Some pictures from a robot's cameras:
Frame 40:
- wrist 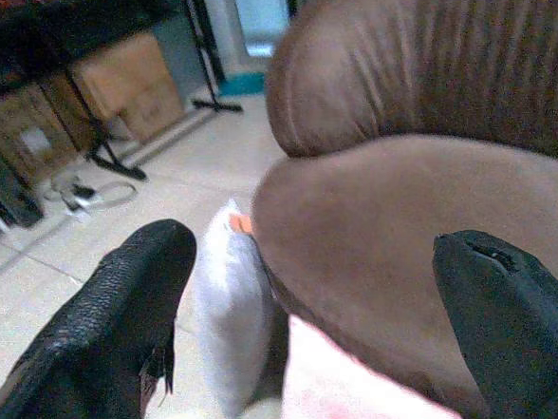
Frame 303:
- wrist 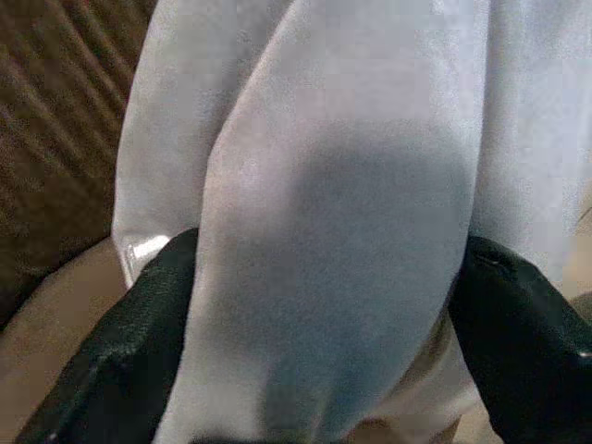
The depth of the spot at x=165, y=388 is 7.1 cm.
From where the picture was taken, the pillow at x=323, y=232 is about 7.1 cm away.
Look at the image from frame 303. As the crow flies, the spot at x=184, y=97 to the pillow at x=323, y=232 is 4.7 cm.
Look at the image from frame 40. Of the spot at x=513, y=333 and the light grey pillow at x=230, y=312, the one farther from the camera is the light grey pillow at x=230, y=312.
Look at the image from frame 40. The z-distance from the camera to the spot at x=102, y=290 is 6.7 cm.
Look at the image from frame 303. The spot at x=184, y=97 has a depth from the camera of 8.8 cm.
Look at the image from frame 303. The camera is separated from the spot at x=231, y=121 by 7.6 cm.
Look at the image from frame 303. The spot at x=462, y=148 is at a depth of 7.3 cm.
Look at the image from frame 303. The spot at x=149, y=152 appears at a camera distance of 9.9 cm.
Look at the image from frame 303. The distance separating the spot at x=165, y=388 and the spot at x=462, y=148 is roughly 7.3 cm.
